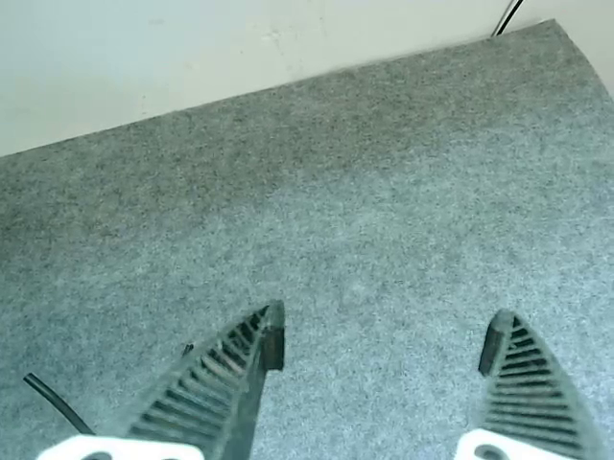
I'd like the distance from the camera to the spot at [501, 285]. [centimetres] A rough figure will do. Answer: approx. 33 cm
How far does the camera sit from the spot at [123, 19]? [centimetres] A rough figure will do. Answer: approx. 30 cm
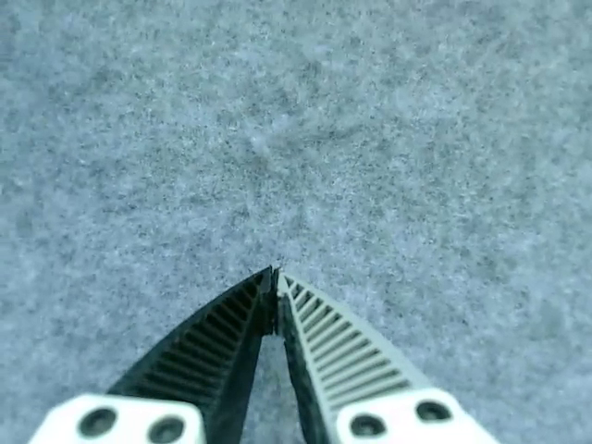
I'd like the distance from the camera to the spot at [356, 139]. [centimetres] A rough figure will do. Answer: approx. 14 cm
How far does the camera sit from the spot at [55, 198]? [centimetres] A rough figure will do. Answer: approx. 13 cm
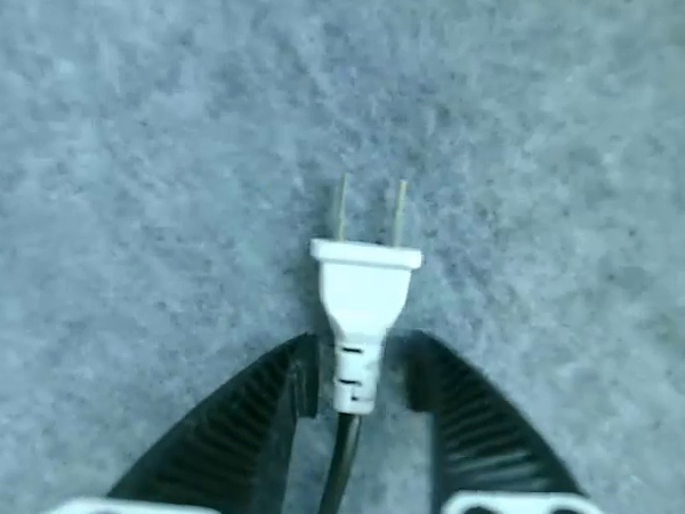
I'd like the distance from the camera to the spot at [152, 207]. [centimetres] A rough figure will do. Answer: approx. 12 cm
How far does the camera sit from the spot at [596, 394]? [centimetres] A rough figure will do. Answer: approx. 12 cm
